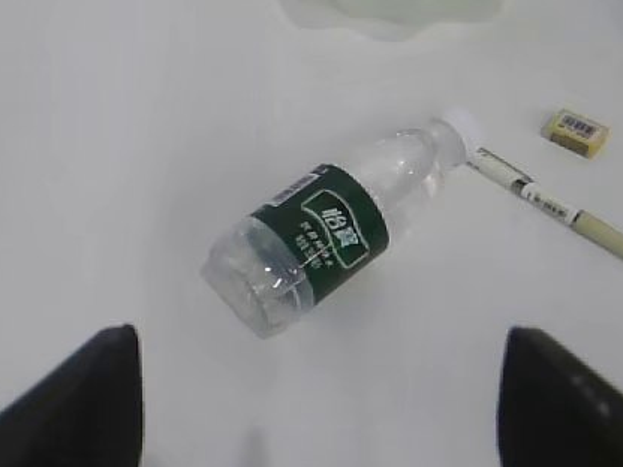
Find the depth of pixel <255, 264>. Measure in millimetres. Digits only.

364

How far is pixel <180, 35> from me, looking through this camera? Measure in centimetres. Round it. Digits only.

55

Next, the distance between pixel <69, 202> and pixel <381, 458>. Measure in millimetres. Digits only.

242

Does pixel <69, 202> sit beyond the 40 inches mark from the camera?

No.

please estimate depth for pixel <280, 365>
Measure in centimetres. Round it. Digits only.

38

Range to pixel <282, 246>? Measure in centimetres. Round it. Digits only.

36

